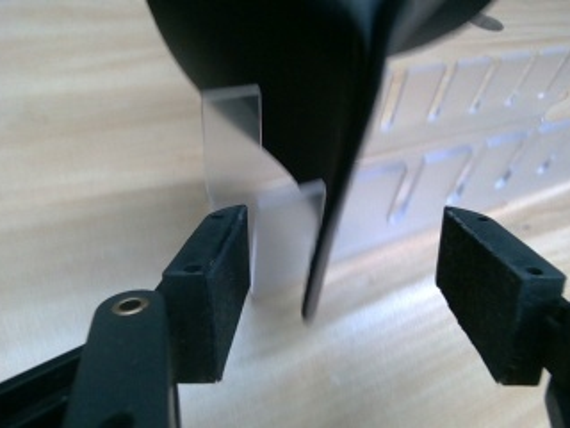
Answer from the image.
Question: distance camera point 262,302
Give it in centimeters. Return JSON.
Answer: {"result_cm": 21.2}

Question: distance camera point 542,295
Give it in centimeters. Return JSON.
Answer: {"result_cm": 6.9}

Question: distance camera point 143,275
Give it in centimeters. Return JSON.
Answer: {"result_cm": 20.7}

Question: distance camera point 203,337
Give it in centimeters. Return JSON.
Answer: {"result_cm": 7.6}

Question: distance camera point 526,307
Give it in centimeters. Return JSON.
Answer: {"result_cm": 6.9}

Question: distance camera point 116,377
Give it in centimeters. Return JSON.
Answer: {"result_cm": 5.4}

